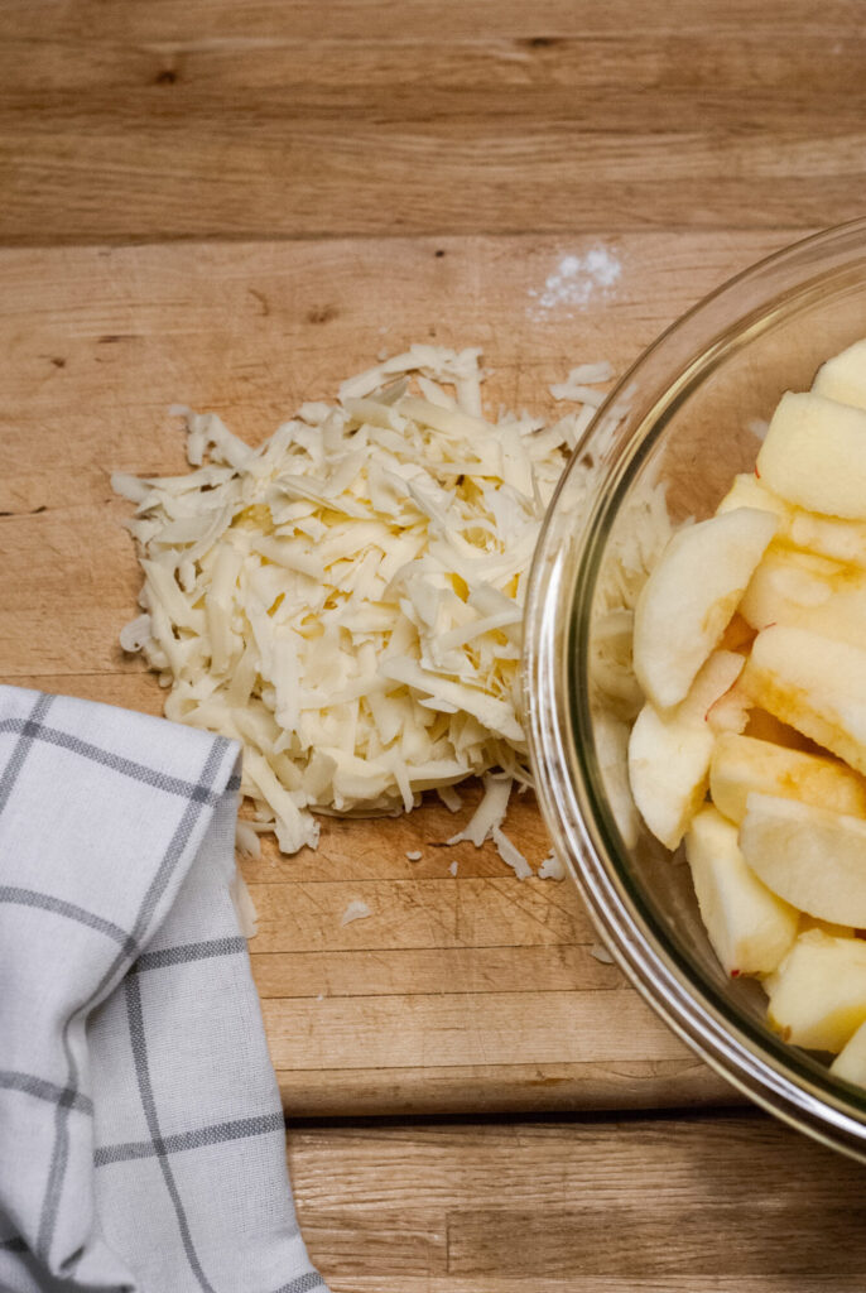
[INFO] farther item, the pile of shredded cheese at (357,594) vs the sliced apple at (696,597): the pile of shredded cheese
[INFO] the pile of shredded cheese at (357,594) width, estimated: 6 inches
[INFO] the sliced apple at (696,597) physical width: 1 inch
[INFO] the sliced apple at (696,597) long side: 2 inches
